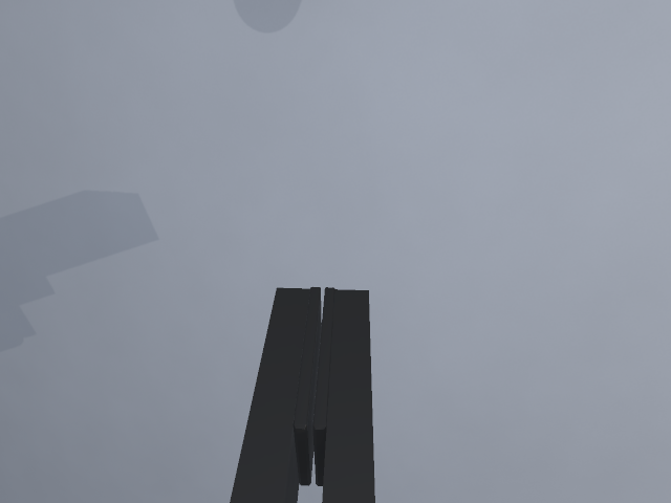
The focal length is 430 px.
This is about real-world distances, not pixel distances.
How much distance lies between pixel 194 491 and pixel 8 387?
0.15 m

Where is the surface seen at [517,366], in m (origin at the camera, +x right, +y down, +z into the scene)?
(0.086, 0.054, 0.205)

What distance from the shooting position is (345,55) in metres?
0.18

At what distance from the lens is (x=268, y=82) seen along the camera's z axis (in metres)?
0.19

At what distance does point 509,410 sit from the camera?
0.21 metres

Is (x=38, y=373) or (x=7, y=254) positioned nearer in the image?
(x=7, y=254)

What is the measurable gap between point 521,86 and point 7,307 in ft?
1.04

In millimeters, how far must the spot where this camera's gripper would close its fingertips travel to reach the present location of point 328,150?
104

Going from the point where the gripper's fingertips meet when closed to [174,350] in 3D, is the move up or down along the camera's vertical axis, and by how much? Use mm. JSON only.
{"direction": "down", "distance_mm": 41}

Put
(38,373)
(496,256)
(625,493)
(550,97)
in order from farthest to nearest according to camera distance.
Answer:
(38,373) → (625,493) → (496,256) → (550,97)

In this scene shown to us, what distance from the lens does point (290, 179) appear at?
0.659 ft

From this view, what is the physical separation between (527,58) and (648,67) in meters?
0.04

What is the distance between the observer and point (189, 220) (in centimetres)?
22.2

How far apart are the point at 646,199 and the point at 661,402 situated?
3.74 inches

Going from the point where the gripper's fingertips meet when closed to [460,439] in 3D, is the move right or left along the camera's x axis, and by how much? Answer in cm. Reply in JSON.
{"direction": "right", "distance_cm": 6.8}

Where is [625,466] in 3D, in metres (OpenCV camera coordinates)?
(0.140, 0.104, 0.209)

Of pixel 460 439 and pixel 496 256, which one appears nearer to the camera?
pixel 496 256

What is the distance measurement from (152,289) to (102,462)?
0.512 feet

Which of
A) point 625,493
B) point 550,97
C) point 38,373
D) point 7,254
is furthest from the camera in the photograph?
point 38,373

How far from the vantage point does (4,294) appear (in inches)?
10.75

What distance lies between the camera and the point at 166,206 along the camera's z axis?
8.75 inches

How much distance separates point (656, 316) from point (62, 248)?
0.984 feet

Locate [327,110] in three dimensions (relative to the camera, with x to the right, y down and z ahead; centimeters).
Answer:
(-0.3, -6.0, 18.6)

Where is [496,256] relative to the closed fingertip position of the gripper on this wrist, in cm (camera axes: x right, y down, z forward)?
(7.3, -1.5, 8.2)

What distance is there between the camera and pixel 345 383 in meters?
0.08

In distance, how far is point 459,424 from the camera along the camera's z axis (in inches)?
8.82
